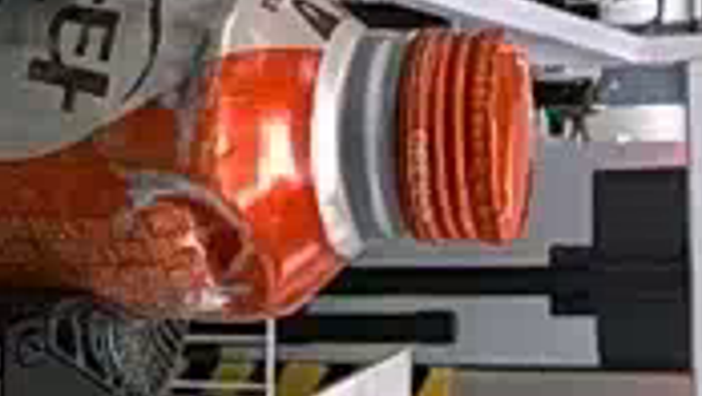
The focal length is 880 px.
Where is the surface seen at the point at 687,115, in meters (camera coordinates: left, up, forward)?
(-0.190, 0.046, 0.468)

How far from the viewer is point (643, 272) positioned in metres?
1.299

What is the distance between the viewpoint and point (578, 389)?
2.055 meters

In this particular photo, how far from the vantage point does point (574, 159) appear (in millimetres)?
2103

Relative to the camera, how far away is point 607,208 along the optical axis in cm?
140.9

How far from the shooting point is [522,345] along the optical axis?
2107mm

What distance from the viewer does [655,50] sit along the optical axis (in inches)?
18.47

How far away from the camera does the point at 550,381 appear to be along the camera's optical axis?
207.9cm

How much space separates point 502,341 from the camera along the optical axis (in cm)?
212.3

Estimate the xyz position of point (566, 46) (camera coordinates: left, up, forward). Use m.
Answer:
(-0.112, 0.078, 0.437)

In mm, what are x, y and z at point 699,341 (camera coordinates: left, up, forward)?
(-191, -79, 460)

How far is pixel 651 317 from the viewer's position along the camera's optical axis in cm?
135.2
